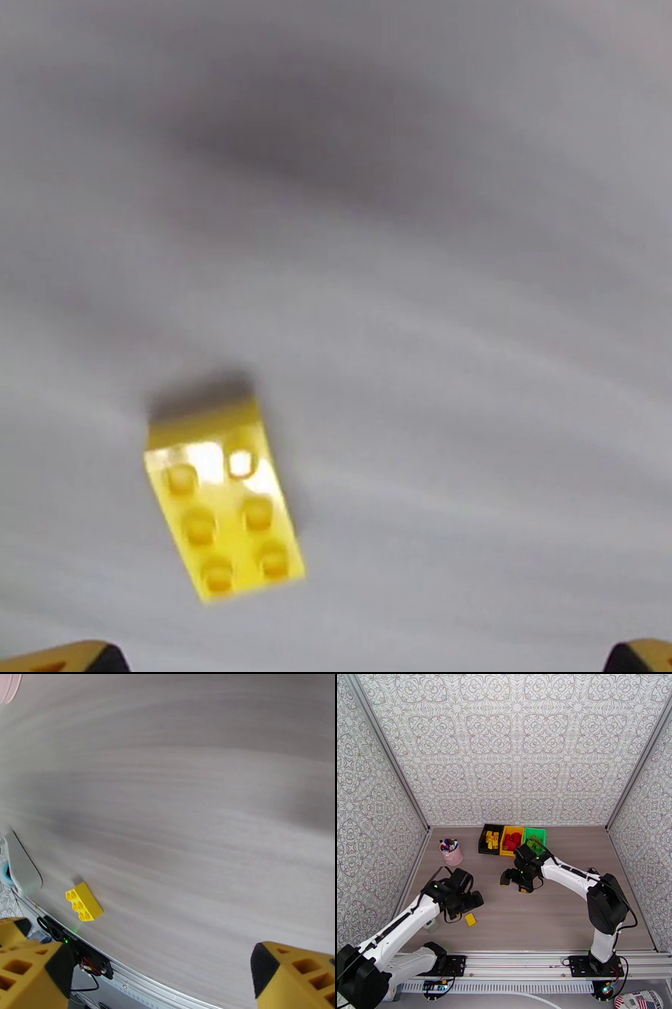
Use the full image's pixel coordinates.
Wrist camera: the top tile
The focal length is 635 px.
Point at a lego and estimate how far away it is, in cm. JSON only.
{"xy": [224, 500], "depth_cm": 15.6}
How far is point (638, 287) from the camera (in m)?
0.186
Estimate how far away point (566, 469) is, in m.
0.202
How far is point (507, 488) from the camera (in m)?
0.199
